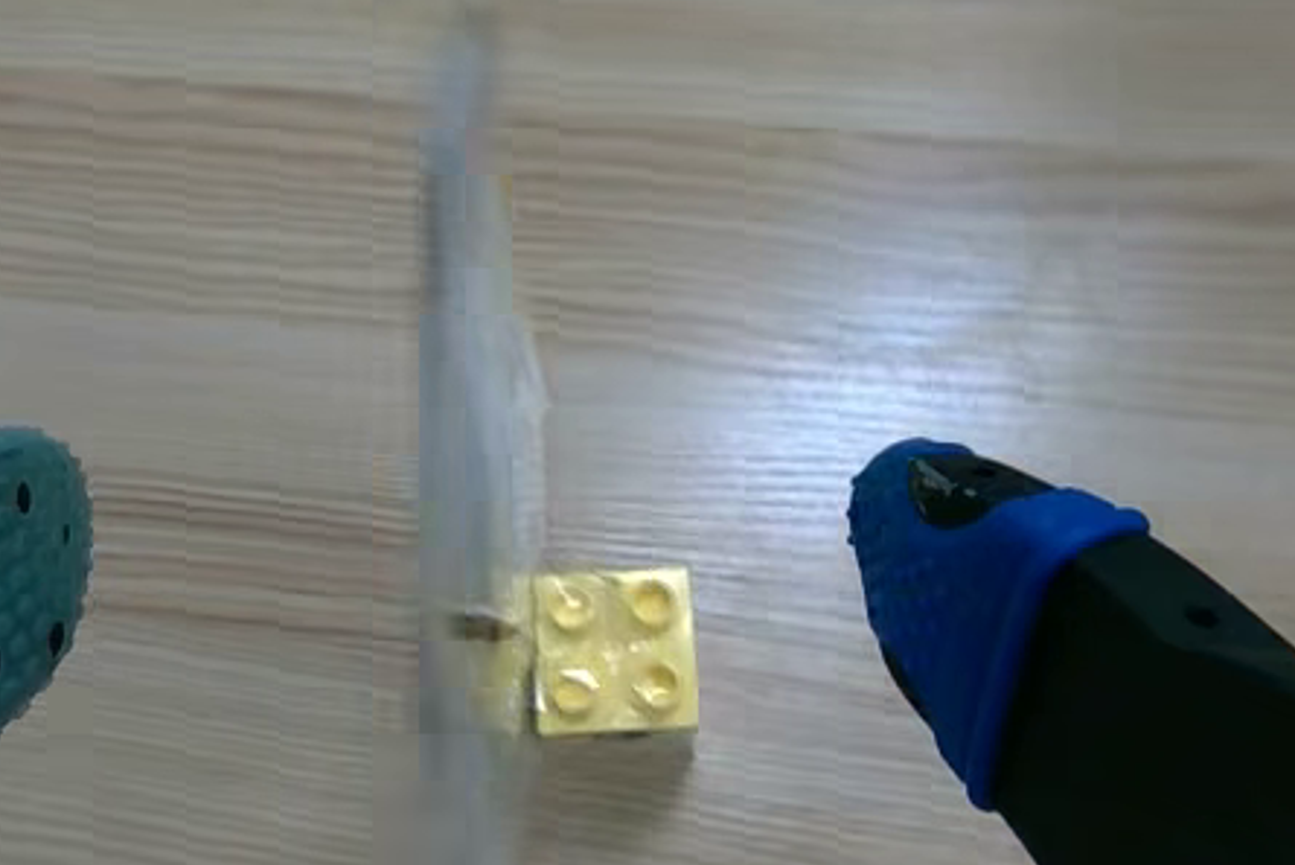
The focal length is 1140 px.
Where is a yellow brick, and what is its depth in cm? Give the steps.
Pixel: (612, 630)
Edge pixels: (611, 574), (618, 731)
Span in pixels = √((618 - 611)² + (731 - 574)²) = 157 px
Actual span ≈ 3.4 cm
Distance from the camera = focal length · actual span / span in pixels = 1140 · 3.4 / 157 = 24.7 cm
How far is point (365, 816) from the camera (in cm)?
28.1
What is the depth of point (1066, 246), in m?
0.322
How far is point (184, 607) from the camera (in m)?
0.302
